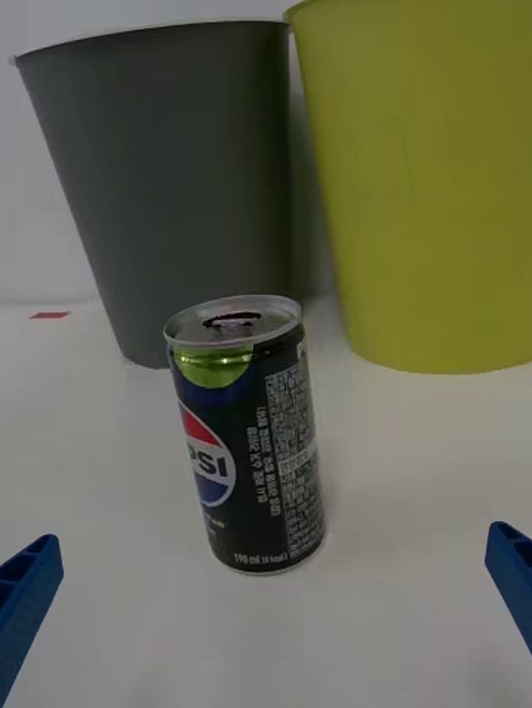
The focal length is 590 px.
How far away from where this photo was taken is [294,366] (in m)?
0.208

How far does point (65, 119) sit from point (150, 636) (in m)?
0.322

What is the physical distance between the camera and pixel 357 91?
329 mm

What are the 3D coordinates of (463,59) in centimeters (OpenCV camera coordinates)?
(10.0, -14.9, 29.8)

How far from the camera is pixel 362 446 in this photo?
12.48 inches

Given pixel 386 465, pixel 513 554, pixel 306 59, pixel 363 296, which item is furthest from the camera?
pixel 363 296

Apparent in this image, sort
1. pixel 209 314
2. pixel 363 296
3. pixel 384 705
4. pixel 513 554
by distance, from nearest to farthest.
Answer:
pixel 513 554 → pixel 384 705 → pixel 209 314 → pixel 363 296

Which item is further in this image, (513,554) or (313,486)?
(313,486)

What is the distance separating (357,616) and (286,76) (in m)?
0.366

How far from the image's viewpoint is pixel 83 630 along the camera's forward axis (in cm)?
22.0

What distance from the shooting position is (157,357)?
0.456 m

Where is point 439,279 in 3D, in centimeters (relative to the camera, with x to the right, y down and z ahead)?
(10.6, -4.6, 35.8)

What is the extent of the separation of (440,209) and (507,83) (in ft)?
0.231

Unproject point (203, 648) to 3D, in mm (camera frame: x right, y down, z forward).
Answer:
(-23, 106, 205)

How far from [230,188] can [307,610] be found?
0.284 metres

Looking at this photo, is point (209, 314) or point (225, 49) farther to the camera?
point (225, 49)

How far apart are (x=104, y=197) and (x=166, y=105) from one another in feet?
0.251

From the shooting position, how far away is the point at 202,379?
7.97 inches

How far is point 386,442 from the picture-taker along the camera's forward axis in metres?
0.319

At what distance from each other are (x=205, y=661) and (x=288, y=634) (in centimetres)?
3.1

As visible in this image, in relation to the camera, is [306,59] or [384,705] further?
[306,59]

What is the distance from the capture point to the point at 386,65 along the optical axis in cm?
31.2

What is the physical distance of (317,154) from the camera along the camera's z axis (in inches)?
15.32
